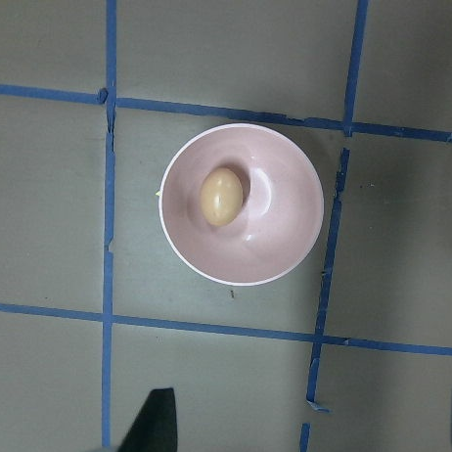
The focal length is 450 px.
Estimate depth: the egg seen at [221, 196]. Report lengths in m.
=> ~0.440 m
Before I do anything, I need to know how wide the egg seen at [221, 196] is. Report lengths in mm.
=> ~45 mm
